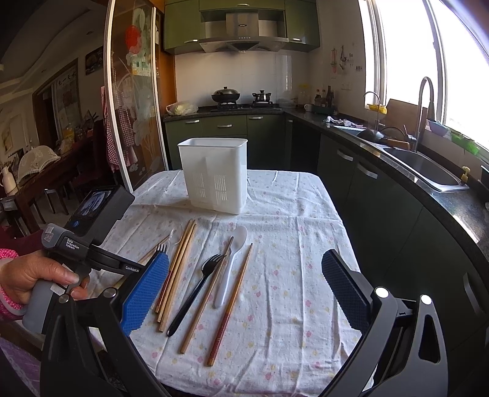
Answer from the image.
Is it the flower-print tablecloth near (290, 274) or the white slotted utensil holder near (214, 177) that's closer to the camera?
the flower-print tablecloth
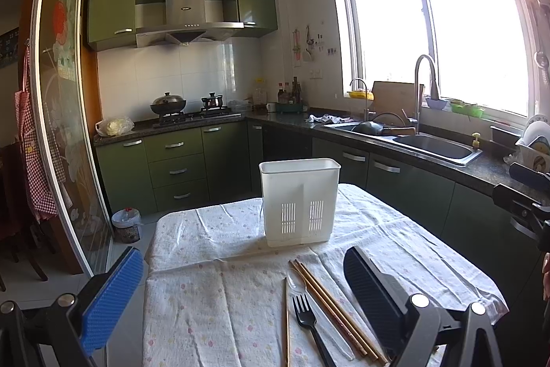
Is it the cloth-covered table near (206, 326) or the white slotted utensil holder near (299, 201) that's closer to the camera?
the cloth-covered table
